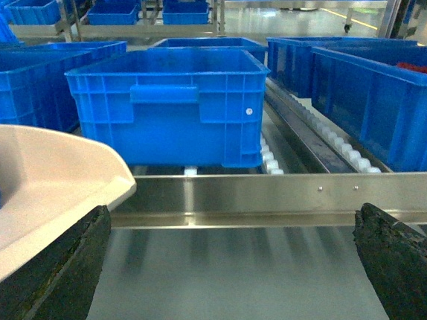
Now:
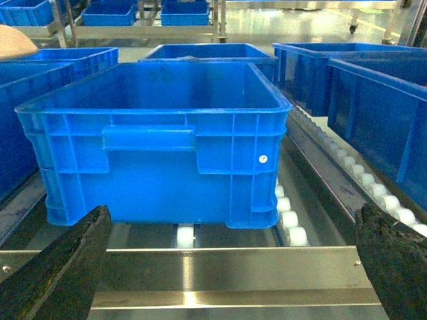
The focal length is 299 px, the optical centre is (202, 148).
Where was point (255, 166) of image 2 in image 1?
[243, 116]
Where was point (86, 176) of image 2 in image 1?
[116, 126]
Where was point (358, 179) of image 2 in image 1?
[331, 142]
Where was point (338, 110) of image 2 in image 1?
[319, 91]
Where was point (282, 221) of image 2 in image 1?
[266, 166]
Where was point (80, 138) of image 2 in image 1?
[112, 95]
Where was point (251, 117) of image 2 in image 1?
[240, 78]
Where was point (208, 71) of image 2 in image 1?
[208, 57]
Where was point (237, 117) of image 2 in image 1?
[229, 78]
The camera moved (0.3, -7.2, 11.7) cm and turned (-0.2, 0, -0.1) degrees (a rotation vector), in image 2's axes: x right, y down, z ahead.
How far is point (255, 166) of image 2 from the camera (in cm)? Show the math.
Same point in image 1: (243, 116)
Lens distortion: small
Corrected for the turn = (243, 116) rotated by (0.2, 0, 0.1) degrees = (243, 115)
Disparity in y = 115 - 166 = -51 px
Pixels from centre = 115 - 148 = -33 px
Depth = (focal length * move down - pixels from centre * move ahead) / disparity = (299 * (-7.2) - (-33) * 11.7) / (-51) = (-2152.8 - (-386.1)) / (-51) = -1766.7 / (-51) = 34.6 cm
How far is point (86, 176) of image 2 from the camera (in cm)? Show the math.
Same point in image 1: (116, 126)
Lens distortion: small
Corrected for the turn = (116, 126) rotated by (0.2, 0, 0.1) degrees = (116, 125)
Disparity in y = 125 - 176 = -51 px
Pixels from centre = 125 - 148 = -23 px
Depth = (focal length * move down - pixels from centre * move ahead) / disparity = (299 * (-7.2) - (-23) * 11.7) / (-51) = (-2152.8 - (-269.1)) / (-51) = -1883.7 / (-51) = 36.9 cm
